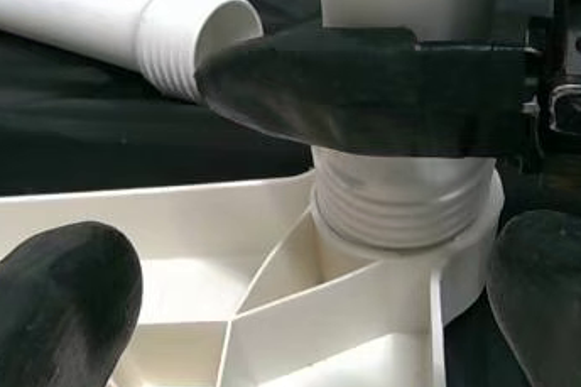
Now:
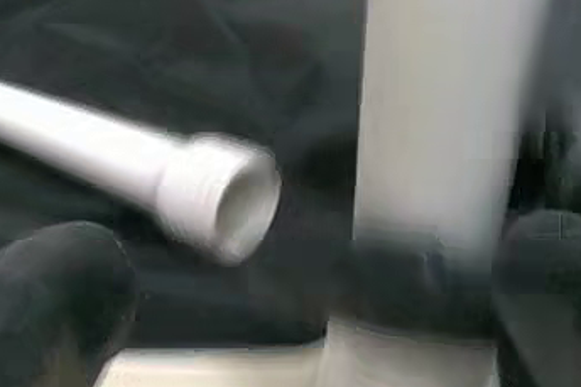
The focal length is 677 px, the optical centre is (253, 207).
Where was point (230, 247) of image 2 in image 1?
hidden
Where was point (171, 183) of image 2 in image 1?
[153, 29]
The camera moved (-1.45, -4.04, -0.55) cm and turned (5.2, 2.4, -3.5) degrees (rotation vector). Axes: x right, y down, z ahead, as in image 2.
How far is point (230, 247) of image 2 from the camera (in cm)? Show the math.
In image 1: hidden, so can't triangulate
Depth by eye ≈ 27.9 cm
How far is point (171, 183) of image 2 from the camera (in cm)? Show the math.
In image 1: (153, 29)
Lens distortion: small
Without the rotation = (153, 29) rotated by (-5.2, -2.4, 3.5) degrees = (135, 86)
Disparity in y = 86 - 183 = -97 px
Pixels from centre = 86 - 207 = -121 px
Depth = (focal length × move down - pixels from centre × move ahead) / disparity = (677 × (-4.04) - (-121) × (-0.55)) / (-97) = (-2735.08 - 66.55) / (-97) = -2801.63 / (-97) = 28.9 cm
